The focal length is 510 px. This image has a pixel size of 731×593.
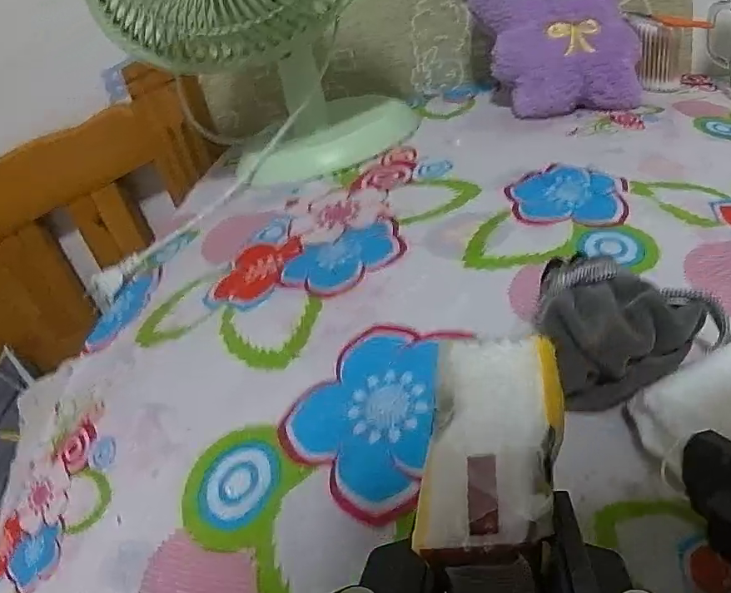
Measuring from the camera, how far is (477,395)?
0.09 m

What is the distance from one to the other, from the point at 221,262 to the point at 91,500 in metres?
0.18

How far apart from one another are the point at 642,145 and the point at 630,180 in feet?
0.21

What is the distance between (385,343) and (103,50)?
55.1 cm

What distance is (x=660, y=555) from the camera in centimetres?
11.7

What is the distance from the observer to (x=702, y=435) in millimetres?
86

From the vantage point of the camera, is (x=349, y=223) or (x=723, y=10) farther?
(x=723, y=10)

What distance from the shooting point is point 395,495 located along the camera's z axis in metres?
0.16

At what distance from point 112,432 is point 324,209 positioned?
202mm

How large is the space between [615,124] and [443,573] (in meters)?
0.40

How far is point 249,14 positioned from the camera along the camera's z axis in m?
0.31

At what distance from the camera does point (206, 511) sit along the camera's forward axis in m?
0.18

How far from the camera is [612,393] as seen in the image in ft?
0.51

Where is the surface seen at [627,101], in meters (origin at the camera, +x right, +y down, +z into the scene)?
(0.217, -0.181, 0.386)

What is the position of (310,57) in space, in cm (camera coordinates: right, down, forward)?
(-5.8, -21.1, 42.1)

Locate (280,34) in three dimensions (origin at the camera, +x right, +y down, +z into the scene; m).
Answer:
(-0.070, -0.187, 0.332)

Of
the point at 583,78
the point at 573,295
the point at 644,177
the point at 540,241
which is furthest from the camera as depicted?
the point at 583,78

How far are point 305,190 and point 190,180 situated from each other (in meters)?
0.25

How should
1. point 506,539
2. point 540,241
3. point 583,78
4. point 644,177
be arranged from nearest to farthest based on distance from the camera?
point 506,539 → point 540,241 → point 644,177 → point 583,78

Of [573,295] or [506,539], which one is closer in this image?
[506,539]

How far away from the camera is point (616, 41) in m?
0.37

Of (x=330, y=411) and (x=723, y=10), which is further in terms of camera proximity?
(x=723, y=10)

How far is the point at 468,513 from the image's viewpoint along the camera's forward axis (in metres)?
0.08
